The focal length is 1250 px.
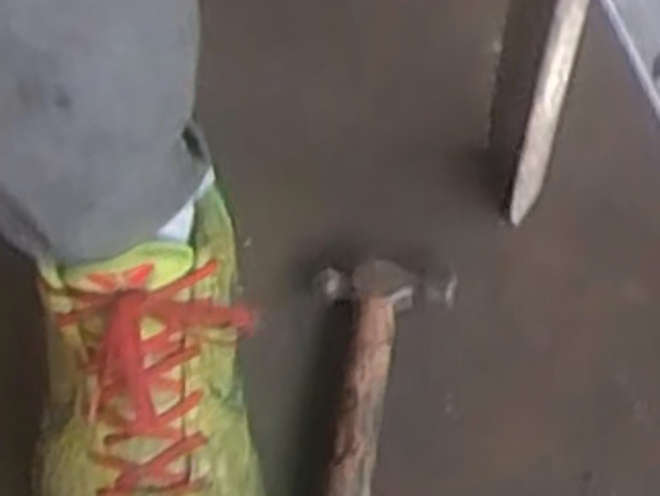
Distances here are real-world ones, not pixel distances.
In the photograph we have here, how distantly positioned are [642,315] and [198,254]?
9.50 inches

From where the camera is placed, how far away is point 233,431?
0.598 metres

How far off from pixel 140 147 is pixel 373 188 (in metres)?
0.267

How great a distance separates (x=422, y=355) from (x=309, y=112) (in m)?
0.208

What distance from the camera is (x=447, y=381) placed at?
65.1 centimetres

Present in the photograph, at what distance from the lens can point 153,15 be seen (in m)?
0.505

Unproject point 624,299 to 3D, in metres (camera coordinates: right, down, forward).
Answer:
(0.159, 0.028, 0.663)

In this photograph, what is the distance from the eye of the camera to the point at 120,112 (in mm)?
517

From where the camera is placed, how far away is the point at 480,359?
658 millimetres

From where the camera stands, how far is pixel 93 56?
1.633 ft

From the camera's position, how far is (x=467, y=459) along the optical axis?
632 millimetres

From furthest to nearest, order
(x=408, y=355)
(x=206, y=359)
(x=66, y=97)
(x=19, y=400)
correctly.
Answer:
1. (x=19, y=400)
2. (x=408, y=355)
3. (x=206, y=359)
4. (x=66, y=97)

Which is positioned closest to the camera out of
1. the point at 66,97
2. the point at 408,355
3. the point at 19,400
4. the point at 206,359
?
the point at 66,97

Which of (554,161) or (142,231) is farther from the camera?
(554,161)

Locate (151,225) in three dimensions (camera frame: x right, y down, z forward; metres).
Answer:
(-0.076, -0.010, 0.551)

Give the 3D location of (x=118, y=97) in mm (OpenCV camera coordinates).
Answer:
(-84, -60, 514)

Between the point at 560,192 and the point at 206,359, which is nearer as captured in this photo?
the point at 206,359

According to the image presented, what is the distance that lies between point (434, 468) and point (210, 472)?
0.116 m

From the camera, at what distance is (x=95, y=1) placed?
0.486 metres

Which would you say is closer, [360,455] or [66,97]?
[66,97]

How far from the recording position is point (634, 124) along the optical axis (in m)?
0.685

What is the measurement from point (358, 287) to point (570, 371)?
12.2cm

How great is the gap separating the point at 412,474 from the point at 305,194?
8.41 inches
